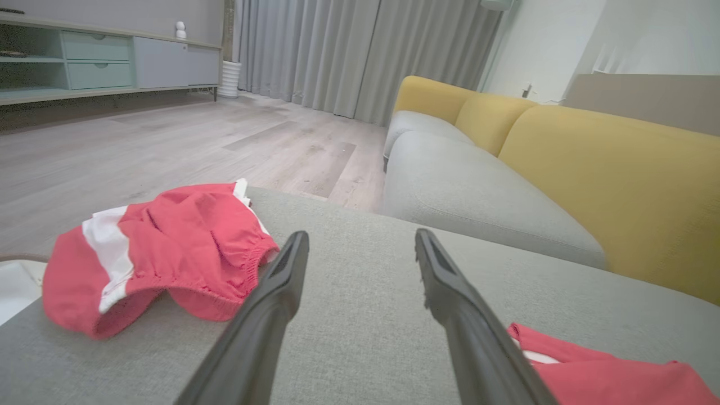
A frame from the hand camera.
1. How far off is the point at (616, 98) from whoever took this picture, in cm? Tell me briefly.
Estimated at 127.7 cm.
2. How far is the point at (215, 225) away from the point at (428, 157), in cm? Tell me briefly.
About 88.5 cm apart.
3. How far is the point at (433, 260) to the point at (300, 329), in cm? Tell me briefly.
Somewhere around 19.4 cm.
4. From the camera, how far is the point at (397, 39), in cm? Tell me briefly.
Around 338.1 cm.
5. Compare the depth of the point at (433, 260) and the point at (300, 329); which is closer to the camera? Tell me briefly.
Looks like the point at (433, 260).
6. I'm trying to tell which is farther from the camera, the point at (198, 314) or the point at (428, 157). Answer in a sentence.
The point at (428, 157) is the more distant one.
7. Estimate the true distance between the point at (616, 98) and the point at (198, 314). Give it in cm. Tell me briefly.
About 185.7 cm apart.
